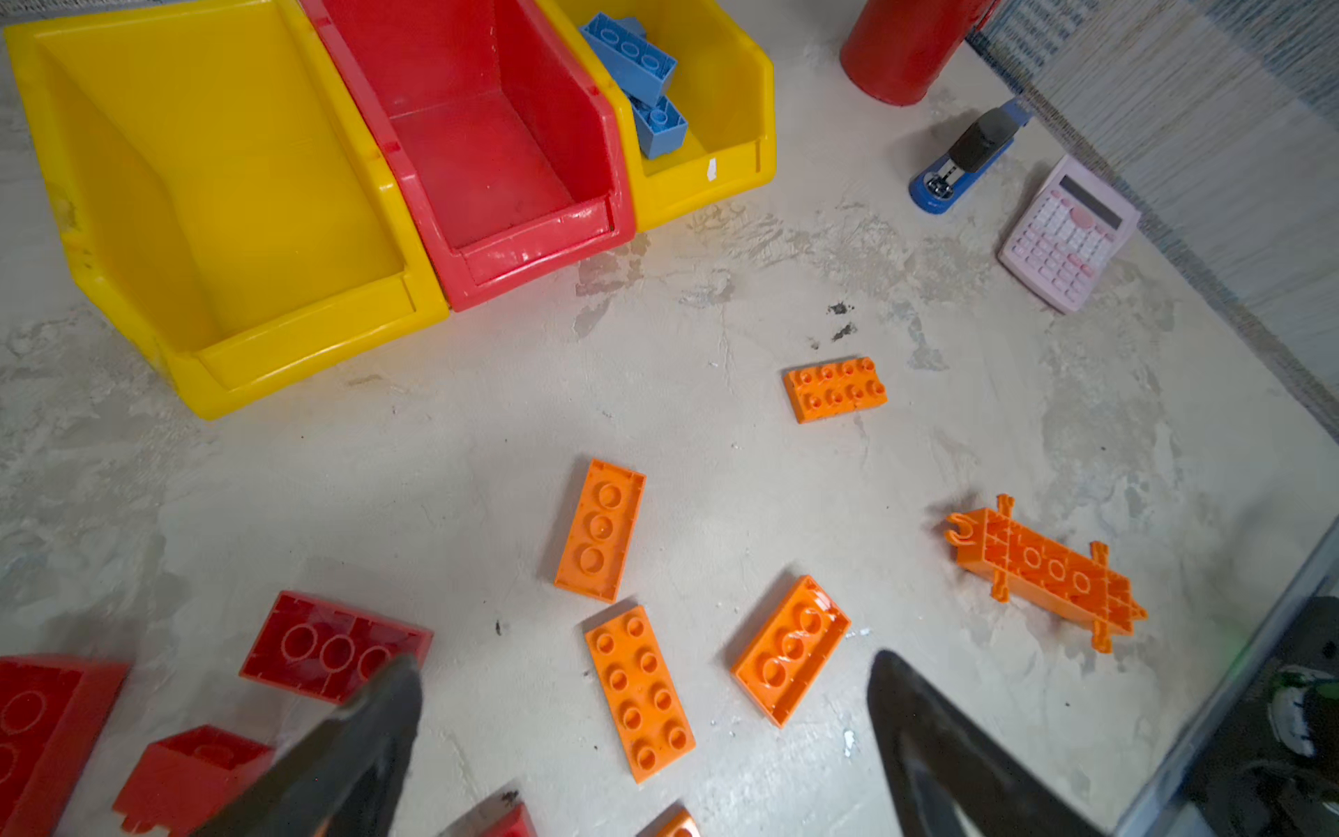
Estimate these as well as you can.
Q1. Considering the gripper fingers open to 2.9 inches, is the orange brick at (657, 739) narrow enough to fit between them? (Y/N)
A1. Y.

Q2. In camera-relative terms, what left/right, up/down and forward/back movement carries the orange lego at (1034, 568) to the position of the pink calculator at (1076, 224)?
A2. Right 5.8 inches, then up 9.2 inches, then forward 5.2 inches.

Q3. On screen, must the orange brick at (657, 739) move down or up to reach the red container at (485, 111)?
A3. Up.

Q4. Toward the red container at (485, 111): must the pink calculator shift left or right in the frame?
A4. Left.

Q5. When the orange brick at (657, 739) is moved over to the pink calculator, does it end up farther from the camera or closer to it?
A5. Farther.

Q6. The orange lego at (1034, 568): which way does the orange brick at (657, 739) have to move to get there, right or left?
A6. Right.

